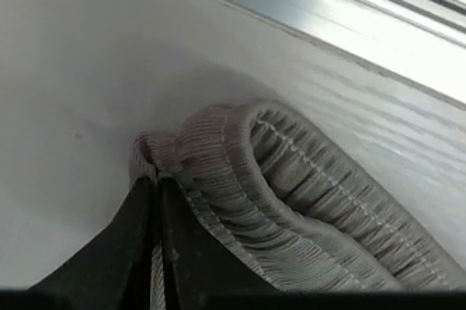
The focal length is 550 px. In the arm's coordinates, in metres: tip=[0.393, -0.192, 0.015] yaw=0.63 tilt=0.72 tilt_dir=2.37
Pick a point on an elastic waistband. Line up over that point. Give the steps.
Elastic waistband: pixel (305, 180)
Spot straight below the gripper: (156, 191)
Offset right in the image ≈ 0.039 m
Offset up in the image ≈ 0.008 m
Image right, in the arm's axes = (cos(yaw), sin(yaw)) = (cos(0.63), sin(0.63)) = (0.808, 0.589)
Image up, in the arm's axes = (-sin(yaw), cos(yaw)) = (-0.589, 0.808)
Move = offset right × image right + offset up × image up = 0.039 × (0.808, 0.589) + 0.008 × (-0.589, 0.808) = (0.027, 0.029) m
New position = tip + move = (0.393, -0.192) + (0.027, 0.029) = (0.420, -0.163) m
Length of the move = √(0.027² + 0.029²) = 0.040 m
Already lined up (within 0.02 m)? 0.040 ≥ 0.02, so no
